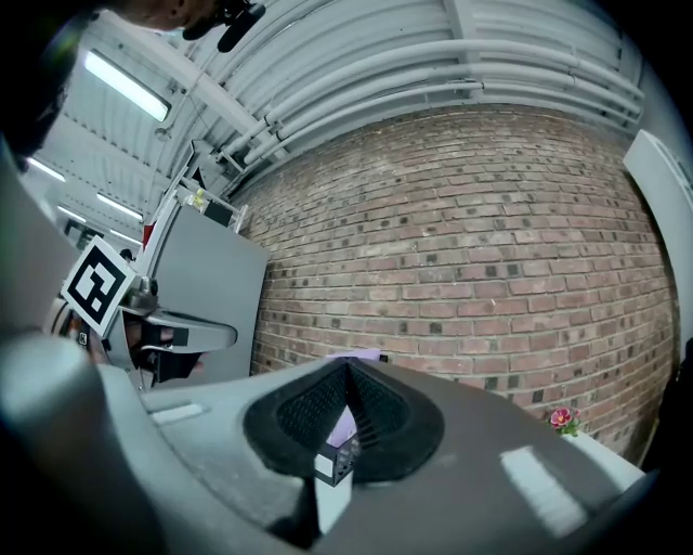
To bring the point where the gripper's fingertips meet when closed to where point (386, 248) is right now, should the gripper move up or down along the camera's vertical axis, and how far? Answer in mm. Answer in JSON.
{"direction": "up", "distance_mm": 160}

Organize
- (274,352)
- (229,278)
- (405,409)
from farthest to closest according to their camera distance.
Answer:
1. (274,352)
2. (229,278)
3. (405,409)

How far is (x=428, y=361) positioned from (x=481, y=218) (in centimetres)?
55.0

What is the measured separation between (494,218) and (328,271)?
71.3cm

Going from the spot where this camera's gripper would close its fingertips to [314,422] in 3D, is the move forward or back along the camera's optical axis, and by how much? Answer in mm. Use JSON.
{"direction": "back", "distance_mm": 41}

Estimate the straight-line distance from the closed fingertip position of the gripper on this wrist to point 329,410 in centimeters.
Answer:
3.7

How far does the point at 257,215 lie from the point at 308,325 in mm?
1102

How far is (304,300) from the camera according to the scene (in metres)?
0.740

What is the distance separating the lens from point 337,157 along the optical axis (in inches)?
39.47

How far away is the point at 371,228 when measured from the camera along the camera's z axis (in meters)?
0.696

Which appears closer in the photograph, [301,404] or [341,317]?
[301,404]

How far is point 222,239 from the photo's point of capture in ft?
2.044

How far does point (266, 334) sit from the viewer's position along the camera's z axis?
79.1 cm

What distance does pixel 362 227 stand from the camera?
2.367 ft

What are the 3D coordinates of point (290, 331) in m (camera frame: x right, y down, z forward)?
(-0.263, 0.262, 0.727)

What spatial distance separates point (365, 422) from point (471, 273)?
1.881ft

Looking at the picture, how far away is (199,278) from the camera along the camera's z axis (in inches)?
20.97

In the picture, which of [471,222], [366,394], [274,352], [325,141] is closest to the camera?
[366,394]

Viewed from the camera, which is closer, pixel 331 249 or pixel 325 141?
pixel 331 249

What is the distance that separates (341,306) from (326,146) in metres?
1.284

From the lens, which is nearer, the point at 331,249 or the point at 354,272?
the point at 354,272

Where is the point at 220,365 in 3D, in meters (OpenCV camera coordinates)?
(-0.561, 0.402, 0.566)

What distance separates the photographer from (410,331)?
1.667 feet

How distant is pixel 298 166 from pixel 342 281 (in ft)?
3.821

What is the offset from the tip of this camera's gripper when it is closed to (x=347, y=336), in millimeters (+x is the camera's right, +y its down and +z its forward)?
(9, 180, 494)

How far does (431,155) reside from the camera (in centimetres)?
67.2

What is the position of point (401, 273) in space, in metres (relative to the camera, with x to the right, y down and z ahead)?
(0.200, -0.007, 0.581)
